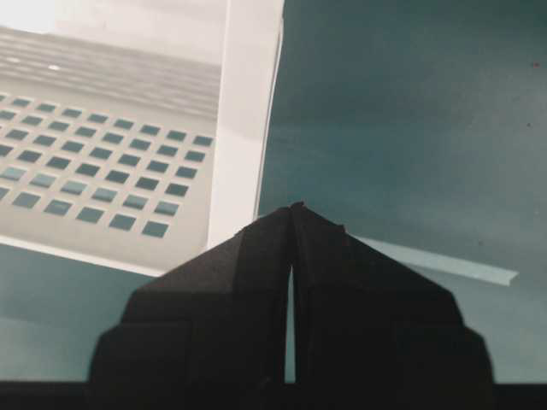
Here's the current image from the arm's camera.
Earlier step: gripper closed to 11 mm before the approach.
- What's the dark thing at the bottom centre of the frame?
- the gripper's black fingers
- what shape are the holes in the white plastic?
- roughly square
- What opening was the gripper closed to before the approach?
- 11 mm
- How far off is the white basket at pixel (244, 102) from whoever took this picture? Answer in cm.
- 18.3 cm
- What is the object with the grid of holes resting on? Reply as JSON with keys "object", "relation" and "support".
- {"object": "white basket", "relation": "on", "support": "blue-green surface"}
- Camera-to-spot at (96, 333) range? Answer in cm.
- 44.4 cm
